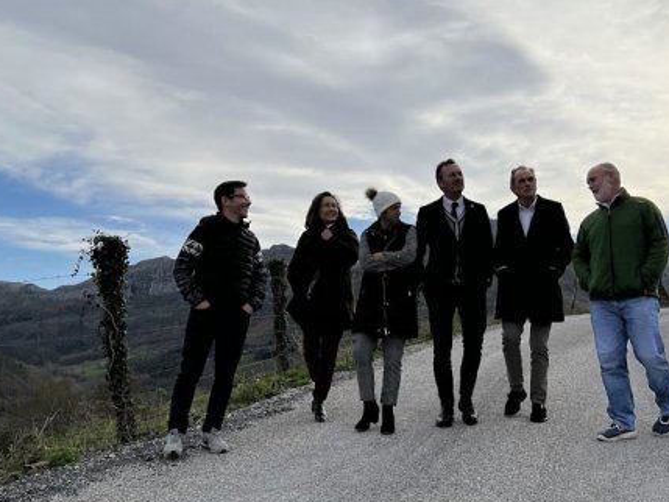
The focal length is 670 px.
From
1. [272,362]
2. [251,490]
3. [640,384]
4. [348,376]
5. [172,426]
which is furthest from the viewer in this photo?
[272,362]

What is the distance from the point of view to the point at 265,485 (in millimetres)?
4460

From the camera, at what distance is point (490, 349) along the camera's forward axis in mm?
11796

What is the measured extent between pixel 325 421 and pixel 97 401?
5756 millimetres

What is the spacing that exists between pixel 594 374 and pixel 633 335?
3.52 metres

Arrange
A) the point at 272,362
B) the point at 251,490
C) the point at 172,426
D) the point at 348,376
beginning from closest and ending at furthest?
the point at 251,490 → the point at 172,426 → the point at 348,376 → the point at 272,362

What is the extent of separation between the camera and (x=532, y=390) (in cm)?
580

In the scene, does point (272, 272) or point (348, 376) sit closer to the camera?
point (348, 376)

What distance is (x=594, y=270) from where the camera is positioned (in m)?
5.27

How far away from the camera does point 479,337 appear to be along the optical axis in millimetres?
5758

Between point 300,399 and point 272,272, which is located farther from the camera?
point 272,272

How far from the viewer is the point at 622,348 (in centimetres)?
524

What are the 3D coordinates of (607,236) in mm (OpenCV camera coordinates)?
(2165, -117, 5175)

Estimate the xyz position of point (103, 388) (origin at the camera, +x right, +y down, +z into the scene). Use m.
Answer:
(-2.81, 1.69, 8.42)

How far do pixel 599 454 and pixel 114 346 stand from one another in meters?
4.60

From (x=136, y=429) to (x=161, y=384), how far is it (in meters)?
5.92

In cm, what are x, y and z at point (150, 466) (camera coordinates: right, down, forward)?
(-139, 165, 521)

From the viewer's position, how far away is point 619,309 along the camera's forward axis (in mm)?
5198

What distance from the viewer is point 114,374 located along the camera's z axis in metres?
6.75

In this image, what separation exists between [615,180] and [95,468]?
4711 mm

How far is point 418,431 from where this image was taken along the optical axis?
5.63 metres

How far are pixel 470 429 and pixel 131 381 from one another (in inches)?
133
